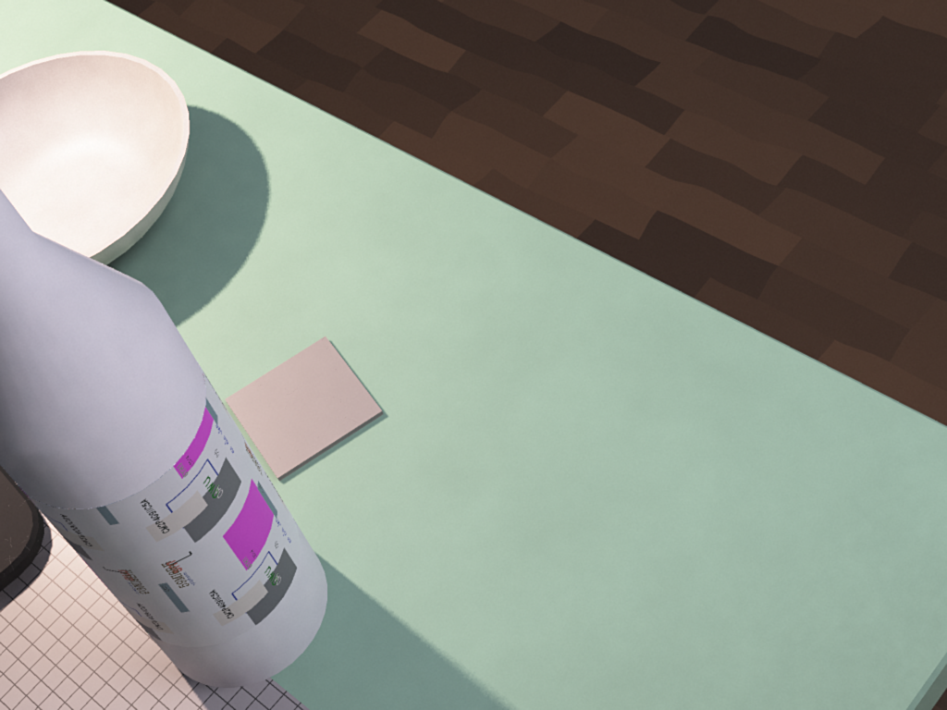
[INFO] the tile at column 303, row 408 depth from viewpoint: 71.5 cm
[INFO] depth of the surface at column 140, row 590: 57.0 cm
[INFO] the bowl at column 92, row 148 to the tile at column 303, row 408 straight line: 23.8 cm
